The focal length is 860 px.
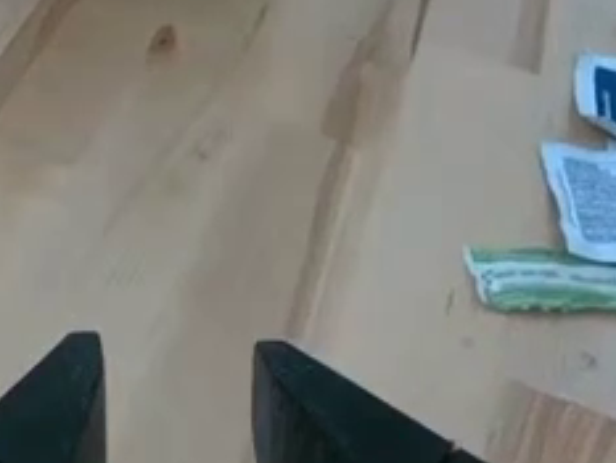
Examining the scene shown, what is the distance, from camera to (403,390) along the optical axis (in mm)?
253

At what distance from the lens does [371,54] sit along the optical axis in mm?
332

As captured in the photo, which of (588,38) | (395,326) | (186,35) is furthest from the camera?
(588,38)

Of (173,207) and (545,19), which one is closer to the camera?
(173,207)

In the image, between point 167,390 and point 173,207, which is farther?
point 173,207

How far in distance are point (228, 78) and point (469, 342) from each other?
122 mm

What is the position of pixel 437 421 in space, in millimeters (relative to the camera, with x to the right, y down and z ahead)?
(34, 53, 251)

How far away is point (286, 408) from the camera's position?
92 millimetres

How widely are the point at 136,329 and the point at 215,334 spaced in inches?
0.90

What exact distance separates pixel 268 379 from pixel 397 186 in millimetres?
204

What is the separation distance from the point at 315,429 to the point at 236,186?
0.660 feet

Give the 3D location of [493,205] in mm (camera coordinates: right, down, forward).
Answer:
(58, -9, 301)

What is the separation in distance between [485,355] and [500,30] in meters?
0.15

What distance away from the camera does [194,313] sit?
0.25 meters

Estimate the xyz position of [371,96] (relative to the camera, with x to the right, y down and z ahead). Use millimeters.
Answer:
(21, -48, 319)

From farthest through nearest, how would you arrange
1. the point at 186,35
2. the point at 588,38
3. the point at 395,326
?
1. the point at 588,38
2. the point at 186,35
3. the point at 395,326

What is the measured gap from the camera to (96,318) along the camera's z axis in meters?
0.24

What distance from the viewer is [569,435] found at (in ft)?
0.85

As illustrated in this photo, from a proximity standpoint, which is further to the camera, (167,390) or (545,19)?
(545,19)

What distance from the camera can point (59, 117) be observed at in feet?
0.93

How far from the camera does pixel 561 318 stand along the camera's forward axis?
0.920 ft

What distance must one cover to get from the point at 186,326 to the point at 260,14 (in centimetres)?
14.0

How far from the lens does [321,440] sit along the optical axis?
8.3 centimetres
